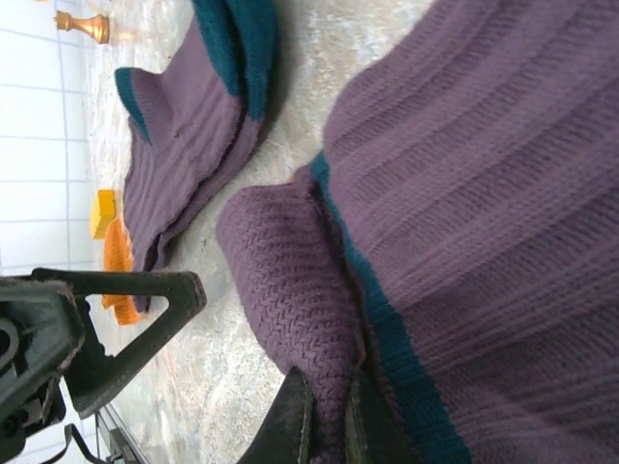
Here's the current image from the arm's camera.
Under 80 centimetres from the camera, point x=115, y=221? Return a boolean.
true
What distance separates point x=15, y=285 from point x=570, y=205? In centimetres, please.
11.8 centimetres
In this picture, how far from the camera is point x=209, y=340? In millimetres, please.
222 millimetres
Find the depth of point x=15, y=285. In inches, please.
4.0 inches
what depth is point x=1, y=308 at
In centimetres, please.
10.1 centimetres
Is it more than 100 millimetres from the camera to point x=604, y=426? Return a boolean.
false
